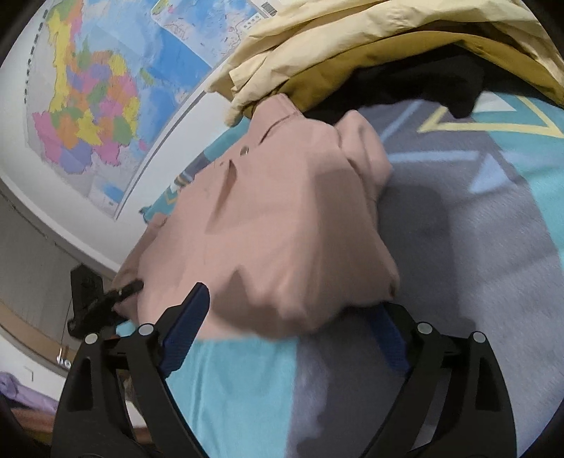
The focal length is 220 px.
### Identify the one closer to the camera: the point at 320,412 or the point at 382,134.
the point at 320,412

### Identify the one closer to the camera: the point at 287,385 or the point at 202,69.
the point at 287,385

### Identify the one closer to the camera: the point at 330,365 or the point at 106,141.
the point at 330,365

